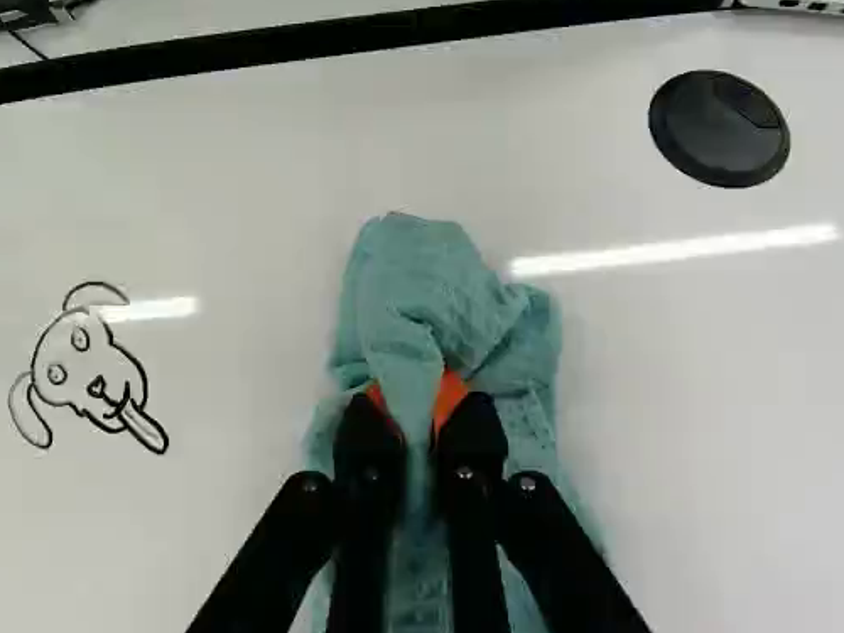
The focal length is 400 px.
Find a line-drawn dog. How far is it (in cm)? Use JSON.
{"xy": [90, 373], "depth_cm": 22.0}
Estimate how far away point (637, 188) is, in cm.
24.9
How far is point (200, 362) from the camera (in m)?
0.221
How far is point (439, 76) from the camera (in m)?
0.269
